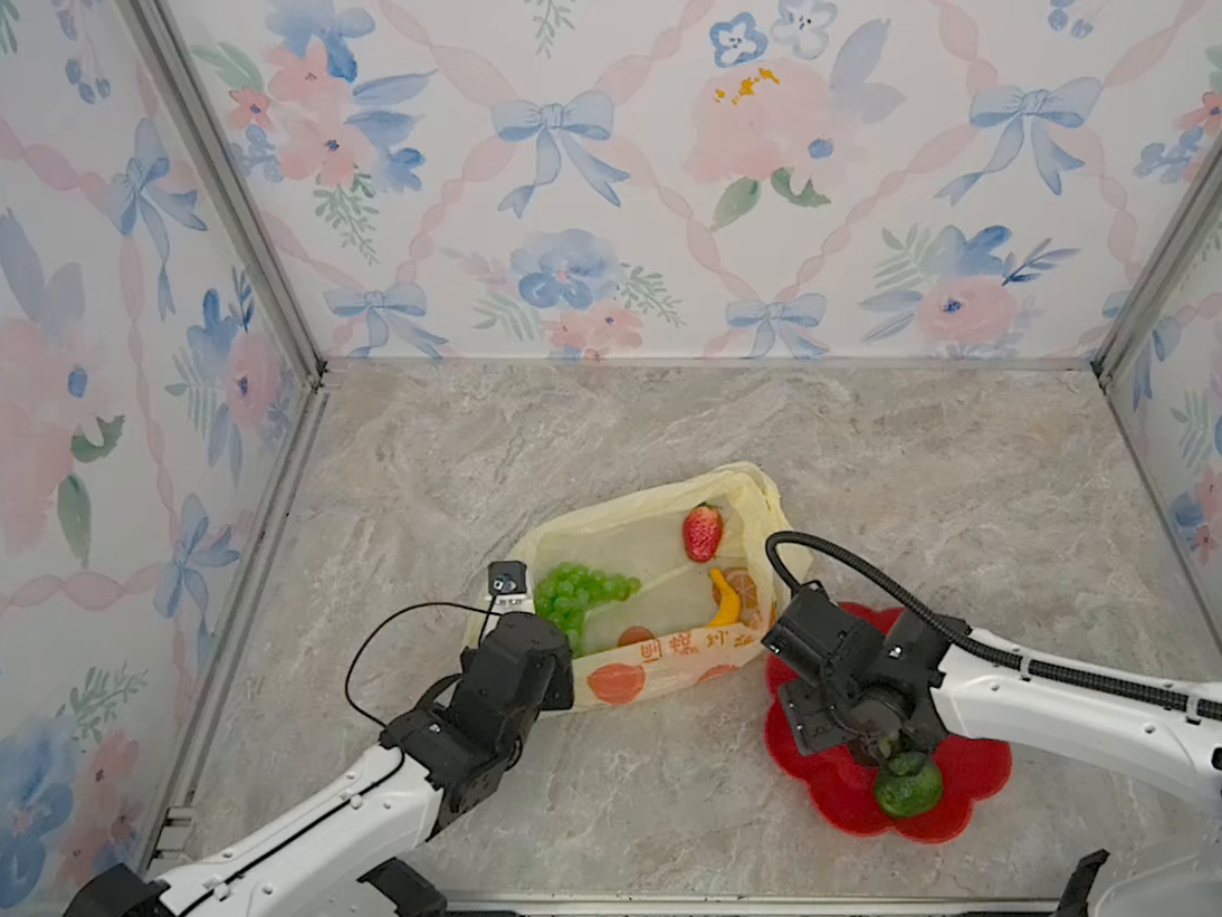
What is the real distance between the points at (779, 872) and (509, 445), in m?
0.620
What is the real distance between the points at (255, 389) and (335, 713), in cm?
47.4
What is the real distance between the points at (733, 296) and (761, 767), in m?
0.633
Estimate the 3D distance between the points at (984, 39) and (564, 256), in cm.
56.2
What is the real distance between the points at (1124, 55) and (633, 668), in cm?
85.3
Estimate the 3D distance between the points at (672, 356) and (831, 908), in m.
0.750
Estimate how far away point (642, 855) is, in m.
0.813
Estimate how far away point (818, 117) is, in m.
0.972
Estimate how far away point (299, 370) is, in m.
1.237
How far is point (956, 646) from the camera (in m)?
0.590
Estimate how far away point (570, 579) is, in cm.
95.3
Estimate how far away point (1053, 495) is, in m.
1.088
